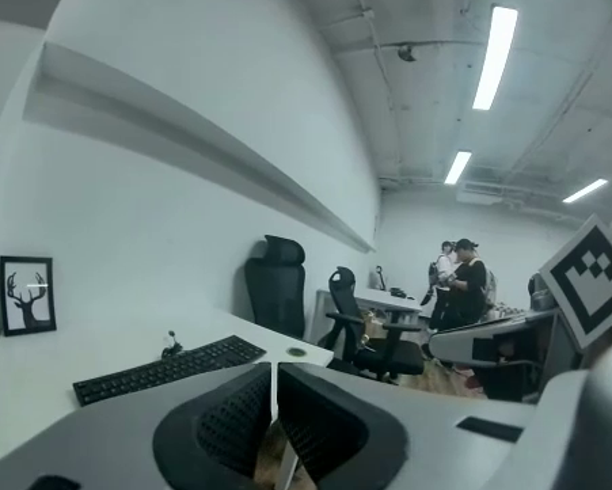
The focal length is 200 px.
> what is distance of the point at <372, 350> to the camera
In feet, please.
approximately 4.6 ft
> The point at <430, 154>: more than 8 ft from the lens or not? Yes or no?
yes
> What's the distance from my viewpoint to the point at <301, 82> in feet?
approximately 3.9 ft
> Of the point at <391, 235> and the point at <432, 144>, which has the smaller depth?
the point at <432, 144>
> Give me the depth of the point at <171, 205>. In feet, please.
approximately 2.2 ft
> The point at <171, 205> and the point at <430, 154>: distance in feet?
approximately 14.0 ft
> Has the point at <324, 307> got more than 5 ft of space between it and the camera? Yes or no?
yes
